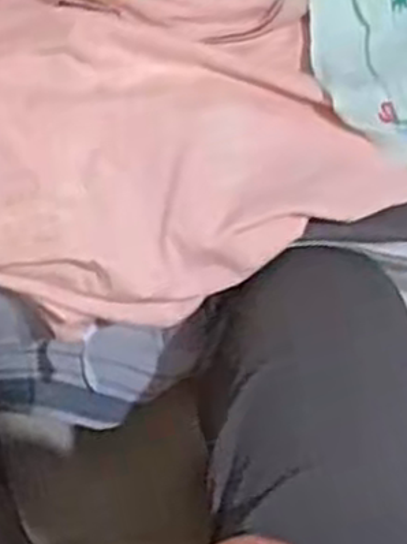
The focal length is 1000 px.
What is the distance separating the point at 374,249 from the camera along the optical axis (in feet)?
2.141

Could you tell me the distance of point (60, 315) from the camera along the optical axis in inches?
23.54

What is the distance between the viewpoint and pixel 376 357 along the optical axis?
23.69 inches

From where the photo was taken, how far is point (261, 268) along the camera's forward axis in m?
0.608

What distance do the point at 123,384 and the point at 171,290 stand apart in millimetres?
247

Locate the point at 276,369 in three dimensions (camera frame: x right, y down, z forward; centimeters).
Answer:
(4.3, 5.7, 59.8)

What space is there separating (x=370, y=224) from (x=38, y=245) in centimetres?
21.4

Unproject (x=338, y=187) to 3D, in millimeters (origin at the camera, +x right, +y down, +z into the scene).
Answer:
(82, -52, 619)

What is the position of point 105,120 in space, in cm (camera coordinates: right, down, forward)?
(-5.9, -9.2, 60.0)

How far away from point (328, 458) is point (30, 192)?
23.0cm

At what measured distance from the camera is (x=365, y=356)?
60.1 cm

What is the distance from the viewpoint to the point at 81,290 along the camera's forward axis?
0.583 m

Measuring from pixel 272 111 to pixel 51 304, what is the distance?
178 mm

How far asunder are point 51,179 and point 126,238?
2.26 inches

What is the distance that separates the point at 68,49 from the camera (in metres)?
0.604

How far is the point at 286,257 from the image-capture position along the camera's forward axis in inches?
24.35

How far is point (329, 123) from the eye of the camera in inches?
24.76

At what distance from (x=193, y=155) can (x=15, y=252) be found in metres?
0.120
